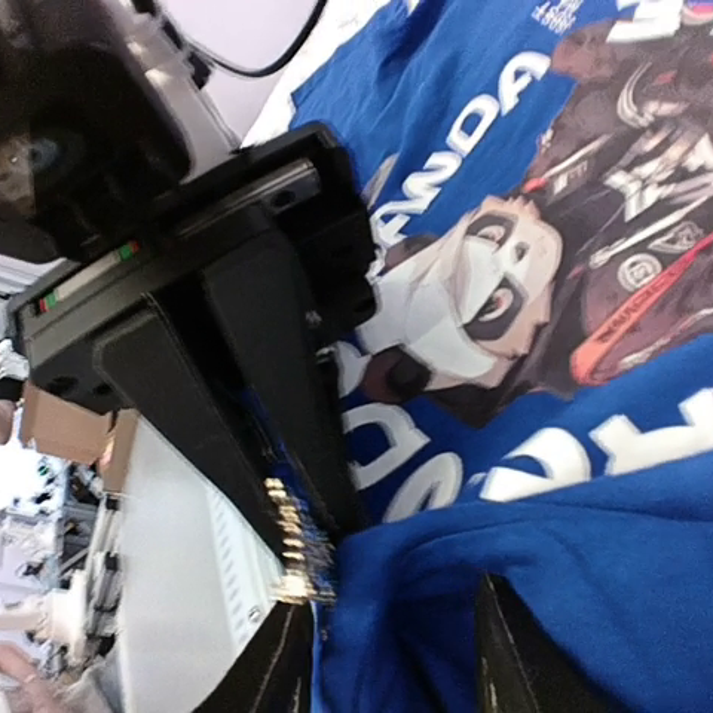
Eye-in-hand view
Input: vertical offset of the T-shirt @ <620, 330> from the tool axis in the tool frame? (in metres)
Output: Move the gripper 0.037 m up.
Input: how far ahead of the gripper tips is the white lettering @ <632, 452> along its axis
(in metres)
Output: 0.014 m forward.
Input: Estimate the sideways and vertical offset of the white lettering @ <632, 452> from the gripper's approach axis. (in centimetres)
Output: It's 4.9 cm right and 2.8 cm up.
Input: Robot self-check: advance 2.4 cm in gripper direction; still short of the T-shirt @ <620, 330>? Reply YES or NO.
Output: YES.
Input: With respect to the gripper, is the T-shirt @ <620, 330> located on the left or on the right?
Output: Going by the photo, right.
